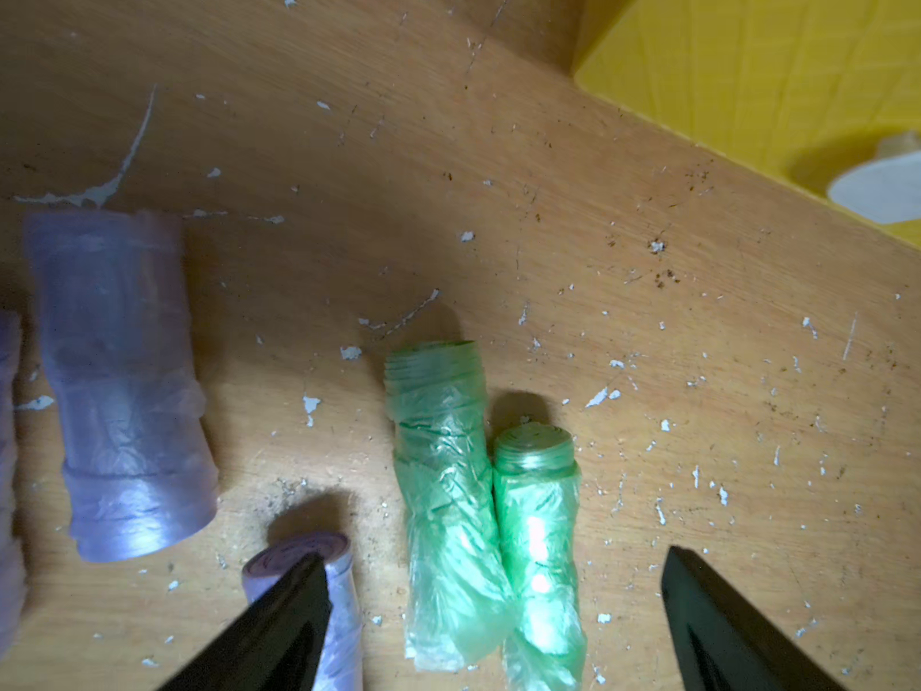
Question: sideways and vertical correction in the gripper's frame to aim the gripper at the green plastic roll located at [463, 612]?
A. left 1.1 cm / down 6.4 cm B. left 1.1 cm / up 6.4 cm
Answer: A.

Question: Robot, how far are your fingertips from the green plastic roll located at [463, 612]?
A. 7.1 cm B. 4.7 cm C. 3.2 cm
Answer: A.

